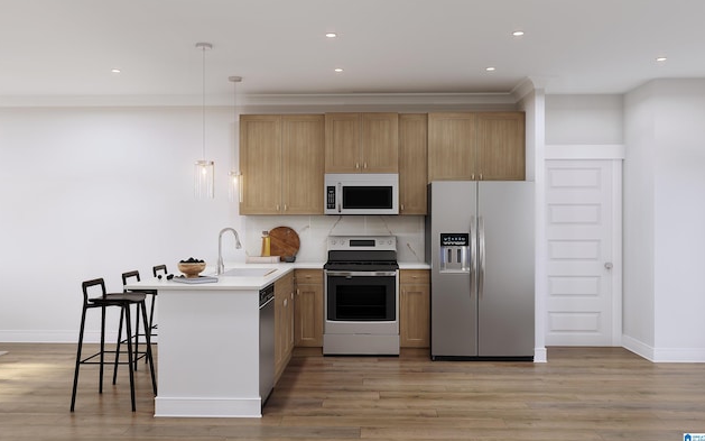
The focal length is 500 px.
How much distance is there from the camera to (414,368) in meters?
4.70

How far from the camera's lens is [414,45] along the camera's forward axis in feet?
13.2

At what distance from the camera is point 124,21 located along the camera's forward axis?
3520 millimetres

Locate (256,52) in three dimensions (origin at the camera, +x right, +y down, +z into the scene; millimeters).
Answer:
(-801, -1396, 4191)

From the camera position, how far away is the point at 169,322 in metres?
3.53

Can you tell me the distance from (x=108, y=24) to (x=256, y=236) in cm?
281

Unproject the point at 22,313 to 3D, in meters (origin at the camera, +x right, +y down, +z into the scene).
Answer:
(-3.72, 1.05, 5.70)

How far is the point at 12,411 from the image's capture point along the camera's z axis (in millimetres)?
3635

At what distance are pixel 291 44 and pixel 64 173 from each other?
11.2 feet

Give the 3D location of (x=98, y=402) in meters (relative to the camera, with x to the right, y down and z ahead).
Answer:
(-1.92, 1.37, 3.81)

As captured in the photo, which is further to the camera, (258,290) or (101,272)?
(101,272)

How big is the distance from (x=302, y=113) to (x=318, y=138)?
357 mm

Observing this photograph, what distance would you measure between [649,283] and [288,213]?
147 inches

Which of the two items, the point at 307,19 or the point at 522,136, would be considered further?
the point at 522,136

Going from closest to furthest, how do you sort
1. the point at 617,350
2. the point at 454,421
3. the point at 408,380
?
the point at 454,421 < the point at 408,380 < the point at 617,350

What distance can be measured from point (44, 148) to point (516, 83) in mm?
5238

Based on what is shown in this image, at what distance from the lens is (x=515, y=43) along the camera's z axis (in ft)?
13.0

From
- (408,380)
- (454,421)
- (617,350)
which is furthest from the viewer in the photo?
(617,350)

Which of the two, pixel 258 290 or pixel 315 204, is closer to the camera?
pixel 258 290

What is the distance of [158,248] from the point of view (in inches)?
226

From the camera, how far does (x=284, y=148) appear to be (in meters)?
5.48

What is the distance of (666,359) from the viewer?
4858 mm

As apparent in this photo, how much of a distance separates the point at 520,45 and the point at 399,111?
1873 mm
